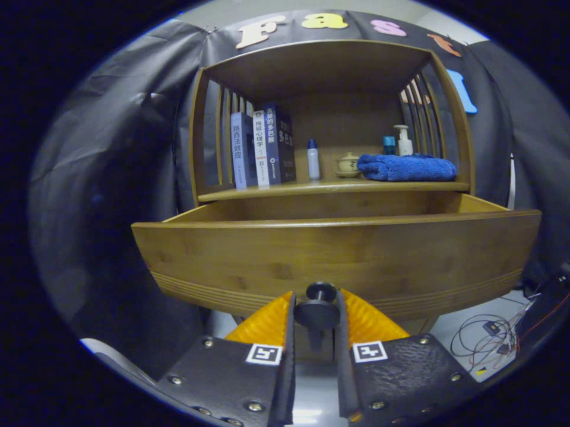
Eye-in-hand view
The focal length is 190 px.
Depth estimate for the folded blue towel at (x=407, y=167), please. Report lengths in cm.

That's 27.9 cm.

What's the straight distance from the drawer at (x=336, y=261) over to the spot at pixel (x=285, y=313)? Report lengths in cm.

Best guess: 6.0 cm.

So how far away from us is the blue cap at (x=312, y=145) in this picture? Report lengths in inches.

Close to 21.1 in.

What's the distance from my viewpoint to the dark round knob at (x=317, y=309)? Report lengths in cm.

Roughly 11.6 cm from the viewpoint.

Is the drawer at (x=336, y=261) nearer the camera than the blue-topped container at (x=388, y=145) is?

yes

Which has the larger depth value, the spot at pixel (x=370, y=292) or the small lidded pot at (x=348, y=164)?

Farther: the small lidded pot at (x=348, y=164)

